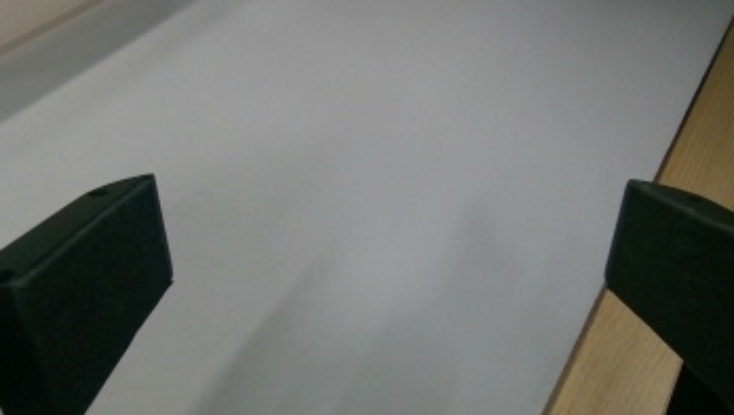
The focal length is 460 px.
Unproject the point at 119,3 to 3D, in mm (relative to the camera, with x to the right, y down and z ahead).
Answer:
(-119, -98, 215)

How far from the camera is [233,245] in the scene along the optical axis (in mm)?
146

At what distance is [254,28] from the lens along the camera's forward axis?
0.209m

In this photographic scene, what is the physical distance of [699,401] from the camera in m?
0.128

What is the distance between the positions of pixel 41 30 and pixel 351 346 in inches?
7.59

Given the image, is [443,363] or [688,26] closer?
[443,363]

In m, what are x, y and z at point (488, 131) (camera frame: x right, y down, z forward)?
(0.047, -0.030, 0.179)

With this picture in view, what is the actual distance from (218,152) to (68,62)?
0.087 metres

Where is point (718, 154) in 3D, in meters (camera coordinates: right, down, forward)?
(0.136, -0.021, 0.180)

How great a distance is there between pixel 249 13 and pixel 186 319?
15.0 cm

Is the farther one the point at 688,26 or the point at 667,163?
the point at 688,26

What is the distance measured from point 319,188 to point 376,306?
1.87 inches

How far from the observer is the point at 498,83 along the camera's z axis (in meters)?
0.196

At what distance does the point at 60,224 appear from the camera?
0.229 feet

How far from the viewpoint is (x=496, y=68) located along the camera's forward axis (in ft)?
0.660

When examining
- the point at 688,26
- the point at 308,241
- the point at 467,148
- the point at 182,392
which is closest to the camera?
the point at 182,392

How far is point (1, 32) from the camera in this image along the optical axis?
0.180 m

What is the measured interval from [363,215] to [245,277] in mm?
43

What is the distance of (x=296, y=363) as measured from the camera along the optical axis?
126mm

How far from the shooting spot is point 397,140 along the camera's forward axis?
175mm

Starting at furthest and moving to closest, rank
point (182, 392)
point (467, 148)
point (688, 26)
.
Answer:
point (688, 26)
point (467, 148)
point (182, 392)

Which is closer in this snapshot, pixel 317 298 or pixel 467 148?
pixel 317 298

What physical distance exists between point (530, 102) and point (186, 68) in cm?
14.5
